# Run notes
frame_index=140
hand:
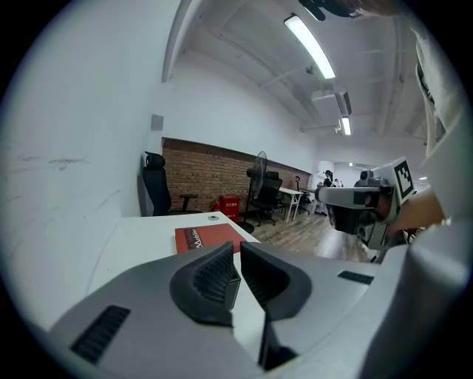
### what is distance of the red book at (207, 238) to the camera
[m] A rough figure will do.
About 0.4 m from the camera.

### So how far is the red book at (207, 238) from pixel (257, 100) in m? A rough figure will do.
2.6 m

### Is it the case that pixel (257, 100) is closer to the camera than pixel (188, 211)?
no

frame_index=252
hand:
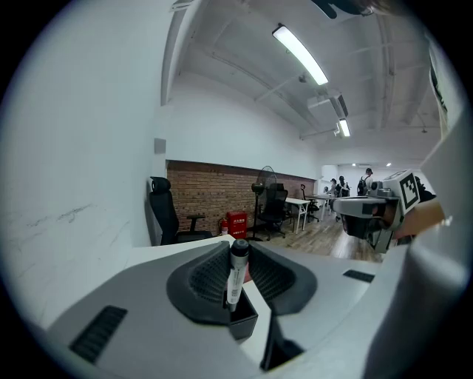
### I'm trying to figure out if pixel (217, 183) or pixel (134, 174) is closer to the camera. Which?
Pixel (134, 174) is the nearer one.

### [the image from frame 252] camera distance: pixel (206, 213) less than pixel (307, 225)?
yes

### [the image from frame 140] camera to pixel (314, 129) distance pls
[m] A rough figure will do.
Close to 2.9 m.

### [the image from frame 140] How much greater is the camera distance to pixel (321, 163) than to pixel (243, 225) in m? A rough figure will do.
About 2.5 m.

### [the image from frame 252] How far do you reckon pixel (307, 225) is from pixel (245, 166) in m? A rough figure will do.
Roughly 2.3 m.

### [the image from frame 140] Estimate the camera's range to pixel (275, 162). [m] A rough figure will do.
Maybe 2.7 m.

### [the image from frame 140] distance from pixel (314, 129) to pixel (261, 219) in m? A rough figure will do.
Roughly 3.2 m.

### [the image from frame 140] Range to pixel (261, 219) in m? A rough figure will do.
The depth is 2.5 m.

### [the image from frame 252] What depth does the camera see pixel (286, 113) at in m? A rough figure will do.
Its depth is about 2.5 m.

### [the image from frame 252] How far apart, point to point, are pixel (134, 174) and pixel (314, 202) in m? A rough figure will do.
Best guess: 4.0 m.

